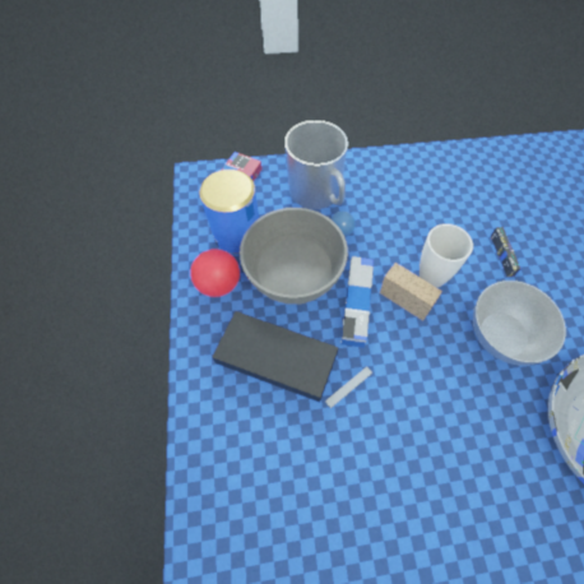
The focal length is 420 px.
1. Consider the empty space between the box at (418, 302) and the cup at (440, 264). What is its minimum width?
About 1.6 centimetres.
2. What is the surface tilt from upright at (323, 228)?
About 15 degrees.
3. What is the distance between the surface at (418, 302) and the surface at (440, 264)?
About 6.0 centimetres.
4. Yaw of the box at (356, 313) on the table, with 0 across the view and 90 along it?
About 80 degrees.
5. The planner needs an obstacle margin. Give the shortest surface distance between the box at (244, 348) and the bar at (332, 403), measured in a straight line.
About 0.6 centimetres.
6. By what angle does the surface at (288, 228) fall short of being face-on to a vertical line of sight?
About 69 degrees.
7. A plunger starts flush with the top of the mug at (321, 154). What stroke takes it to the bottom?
About 9.9 centimetres.
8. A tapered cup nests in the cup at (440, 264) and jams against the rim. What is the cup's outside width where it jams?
About 5.6 centimetres.
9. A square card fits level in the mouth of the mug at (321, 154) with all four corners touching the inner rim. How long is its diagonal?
About 9.0 centimetres.
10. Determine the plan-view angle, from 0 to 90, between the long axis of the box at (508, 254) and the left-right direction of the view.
About 84 degrees.
